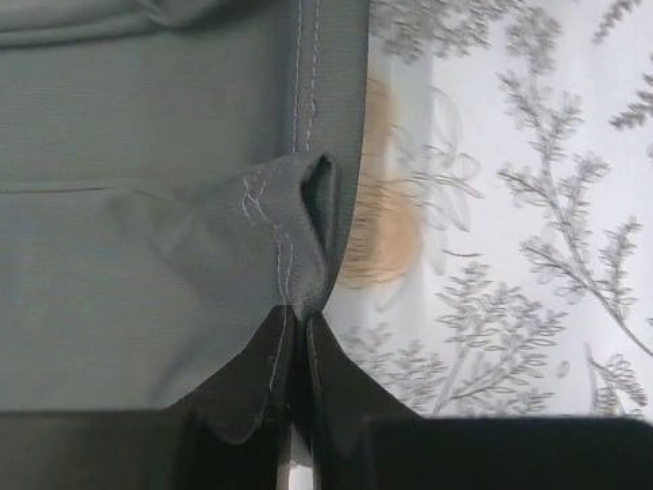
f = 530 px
distance from camera to the spot at (452, 220)? -> 19 centimeters
Distance of the spot at (445, 76) from the lens? -> 18 centimeters
Which one is closer up, the spot at (565, 330) or the spot at (34, 424)? -> the spot at (34, 424)
For this image, determine the depth of the spot at (279, 19). -> 18 centimeters
Estimate depth: the spot at (597, 319). -> 18 centimeters
Looking at this photo, what's the depth of the spot at (433, 261)? -> 19 centimeters
